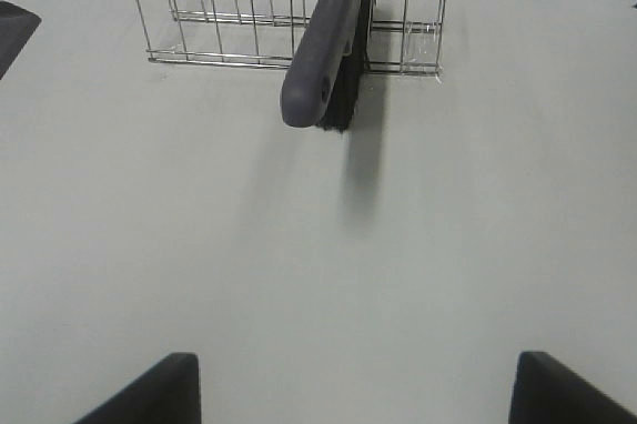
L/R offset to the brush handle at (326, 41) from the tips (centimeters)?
Left: 1.3 centimeters
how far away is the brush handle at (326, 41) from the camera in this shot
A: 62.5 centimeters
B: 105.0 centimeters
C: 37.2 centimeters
C
